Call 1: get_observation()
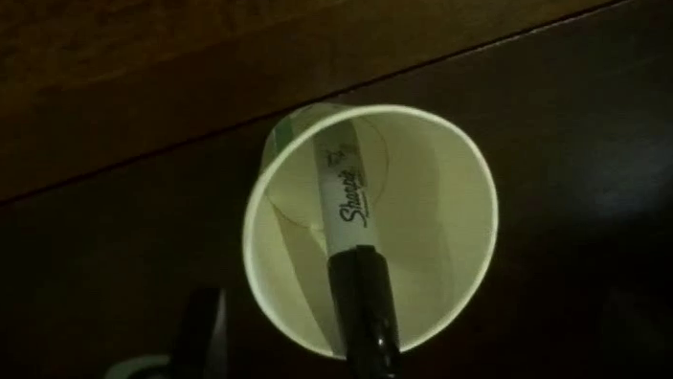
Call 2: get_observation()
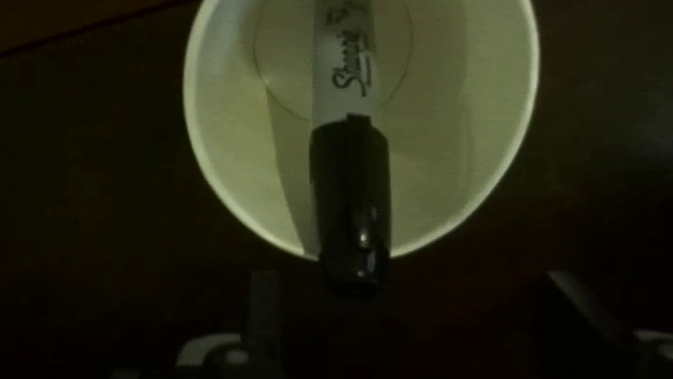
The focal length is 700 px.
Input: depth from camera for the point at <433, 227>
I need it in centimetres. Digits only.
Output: 18.7
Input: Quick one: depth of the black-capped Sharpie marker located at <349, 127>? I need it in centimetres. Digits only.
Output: 19.2
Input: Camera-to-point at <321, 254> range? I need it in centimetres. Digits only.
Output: 17.9
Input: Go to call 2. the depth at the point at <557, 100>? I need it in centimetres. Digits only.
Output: 29.4
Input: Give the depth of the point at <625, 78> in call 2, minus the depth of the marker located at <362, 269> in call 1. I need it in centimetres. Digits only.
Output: 4.3
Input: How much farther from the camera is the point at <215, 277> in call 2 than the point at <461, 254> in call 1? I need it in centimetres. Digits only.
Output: 5.2
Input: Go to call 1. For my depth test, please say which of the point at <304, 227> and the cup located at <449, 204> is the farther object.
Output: point at <304, 227>
